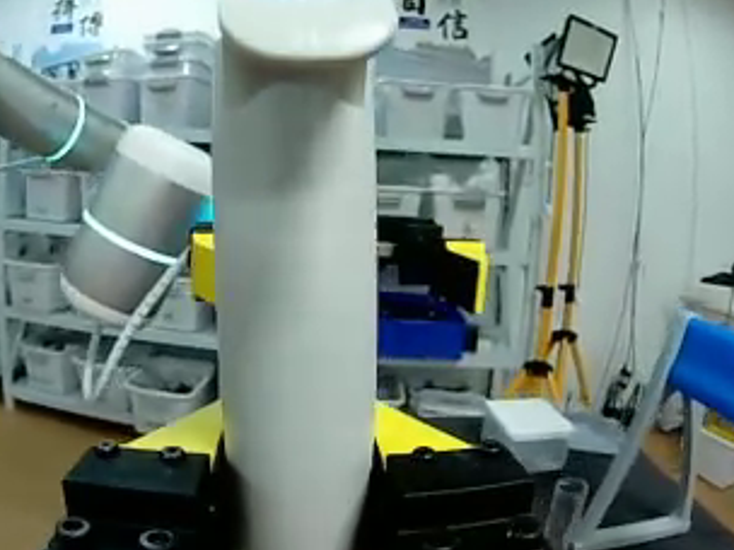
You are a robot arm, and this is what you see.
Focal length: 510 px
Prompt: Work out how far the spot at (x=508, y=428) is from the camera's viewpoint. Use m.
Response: Roughly 0.67 metres

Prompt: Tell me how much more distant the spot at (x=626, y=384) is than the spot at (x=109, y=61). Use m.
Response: Roughly 0.70 metres

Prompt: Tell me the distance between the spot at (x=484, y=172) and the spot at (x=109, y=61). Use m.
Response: Roughly 1.61 metres

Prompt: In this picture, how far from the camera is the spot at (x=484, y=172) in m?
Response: Roughly 1.76 metres

